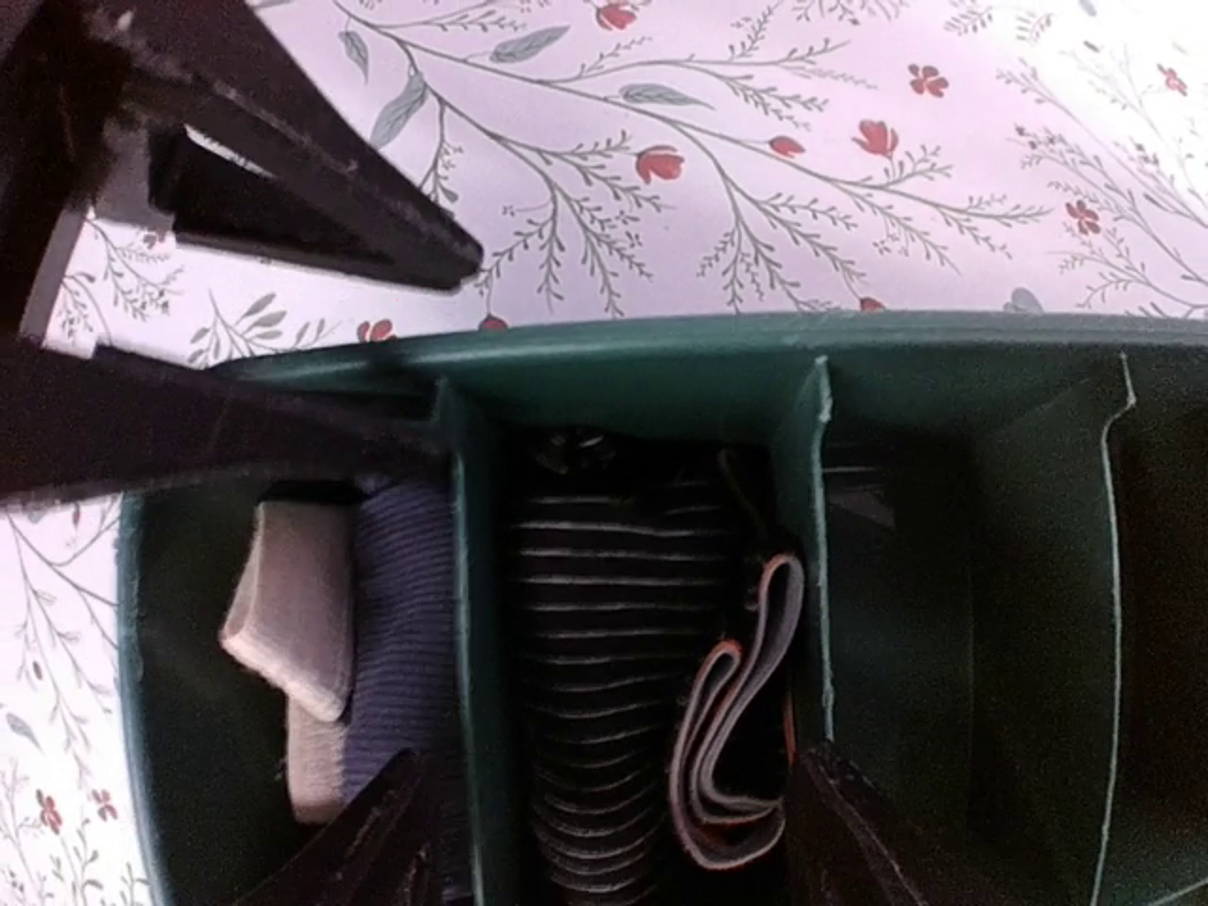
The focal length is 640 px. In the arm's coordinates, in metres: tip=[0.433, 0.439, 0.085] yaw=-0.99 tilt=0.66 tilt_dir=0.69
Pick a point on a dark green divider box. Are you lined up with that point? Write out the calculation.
Dark green divider box: pixel (1001, 652)
Where the gripper would land, going straight down: (624, 746)
Offset right in the picture ≈ 0.095 m
Offset up in the picture ≈ 0.007 m
Picture right, in the arm's axes = (cos(yaw), sin(yaw)) = (cos(-0.99), sin(-0.99)) = (0.549, -0.836)
Picture up, in the arm's axes = (-sin(yaw), cos(yaw)) = (0.836, 0.549)
Move = offset right × picture right + offset up × picture up = 0.095 × (0.549, -0.836) + 0.007 × (0.836, 0.549) = (0.058, -0.076) m
Target = tip + move = (0.433, 0.439) + (0.058, -0.076) = (0.491, 0.363) m
Distance to move = √(0.058² + (-0.076)²) = 0.096 m
Lined up (within 0.02 m)? 0.096 ≥ 0.02, so no
